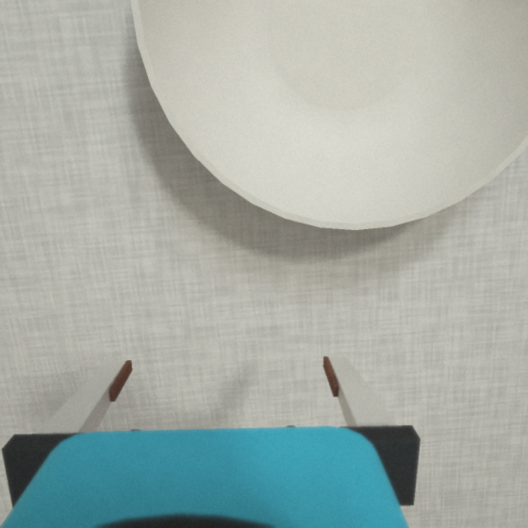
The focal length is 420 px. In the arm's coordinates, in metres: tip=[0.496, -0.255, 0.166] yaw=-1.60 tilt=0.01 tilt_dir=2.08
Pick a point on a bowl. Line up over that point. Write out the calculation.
Bowl: pixel (343, 99)
Going straight down, the gripper lands at: (238, 281)
Error right in the picture ~ 0.055 m
Error up in the picture ~ 0.099 m
Picture right, in the arm's axes = (cos(yaw), sin(yaw)) = (cos(-1.60), sin(-1.60)) = (-0.029, -1.000)
Picture up, in the arm's axes = (-sin(yaw), cos(yaw)) = (1.000, -0.029)
Move = error right * picture right + error up * picture up = 0.055 * (-0.029, -1.000) + 0.099 * (1.000, -0.029) = (0.097, -0.058) m
New position = tip + move = (0.496, -0.255) + (0.097, -0.058) = (0.593, -0.313) m
Distance to move = sqrt(0.097**2 + (-0.058)**2) = 0.113 m
Lined up to begin with (within 0.02 m)? 0.113 >= 0.02, so no
